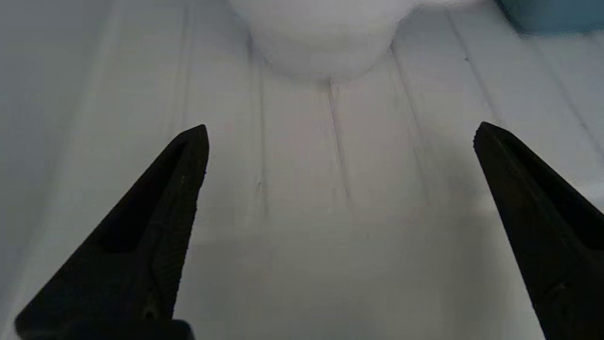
Quick one: depth of the surface at <511, 161>? Answer: 10.1 centimetres from the camera.
How far off is the surface at <71, 308> from the surface at <511, 161>? Answer: About 10.3 centimetres apart.
Tell me the distance from the viewpoint to the surface at <477, 220>. Answer: About 13.4 centimetres from the camera.
